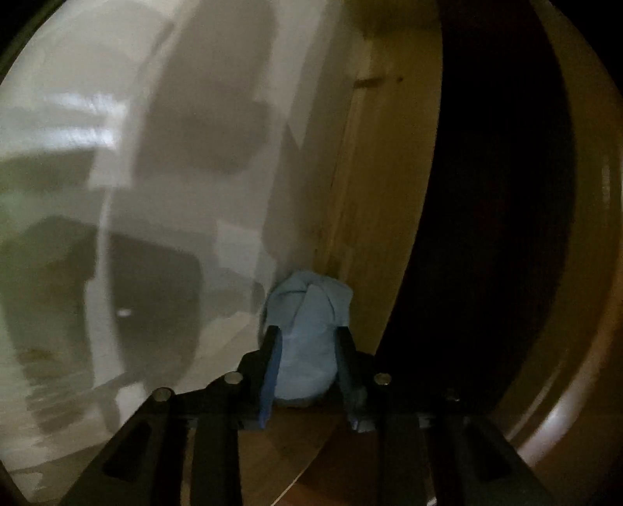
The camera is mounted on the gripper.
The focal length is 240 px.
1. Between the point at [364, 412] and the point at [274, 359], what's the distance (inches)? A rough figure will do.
About 2 inches
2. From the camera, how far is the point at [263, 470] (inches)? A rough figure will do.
About 5 inches
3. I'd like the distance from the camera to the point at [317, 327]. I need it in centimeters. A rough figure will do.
About 13 centimeters
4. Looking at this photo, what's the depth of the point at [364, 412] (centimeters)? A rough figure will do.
About 7 centimeters
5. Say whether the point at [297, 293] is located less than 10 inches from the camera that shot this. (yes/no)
Yes
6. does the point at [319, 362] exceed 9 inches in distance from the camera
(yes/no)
No
